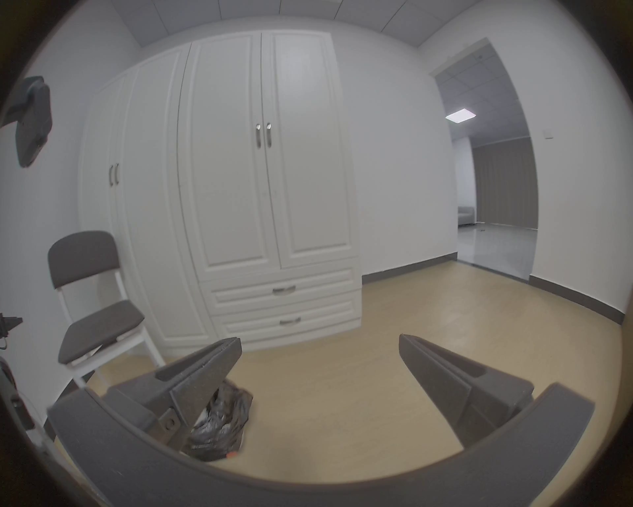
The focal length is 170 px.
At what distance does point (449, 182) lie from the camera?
1.573m

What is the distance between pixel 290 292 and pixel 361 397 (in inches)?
21.63

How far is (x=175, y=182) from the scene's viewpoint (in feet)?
1.884

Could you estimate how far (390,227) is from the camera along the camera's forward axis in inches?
58.51

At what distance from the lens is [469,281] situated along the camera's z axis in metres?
1.254

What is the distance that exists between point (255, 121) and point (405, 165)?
1.376 metres

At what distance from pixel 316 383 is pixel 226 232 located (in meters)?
0.755

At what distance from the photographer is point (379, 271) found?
5.150 feet

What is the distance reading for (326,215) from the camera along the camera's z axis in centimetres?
76.9

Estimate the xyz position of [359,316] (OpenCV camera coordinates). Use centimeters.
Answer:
(25.0, 36.1, 93.9)

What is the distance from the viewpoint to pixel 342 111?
670 millimetres

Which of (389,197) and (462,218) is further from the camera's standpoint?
(462,218)

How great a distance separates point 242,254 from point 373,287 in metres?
1.163

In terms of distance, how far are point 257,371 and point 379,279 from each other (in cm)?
129.9

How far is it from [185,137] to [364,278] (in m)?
1.611

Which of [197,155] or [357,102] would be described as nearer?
[197,155]

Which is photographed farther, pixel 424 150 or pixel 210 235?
pixel 424 150

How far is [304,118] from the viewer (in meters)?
0.646

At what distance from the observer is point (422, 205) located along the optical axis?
1.528 meters

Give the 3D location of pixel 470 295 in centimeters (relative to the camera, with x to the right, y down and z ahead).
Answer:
(122.4, 32.6, 105.0)

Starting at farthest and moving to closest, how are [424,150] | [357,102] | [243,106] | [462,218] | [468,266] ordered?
[462,218] → [468,266] → [424,150] → [357,102] → [243,106]

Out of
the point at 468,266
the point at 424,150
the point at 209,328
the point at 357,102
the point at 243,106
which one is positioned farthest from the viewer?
the point at 468,266

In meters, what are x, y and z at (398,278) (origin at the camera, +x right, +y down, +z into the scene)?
(0.805, 0.237, 1.584)
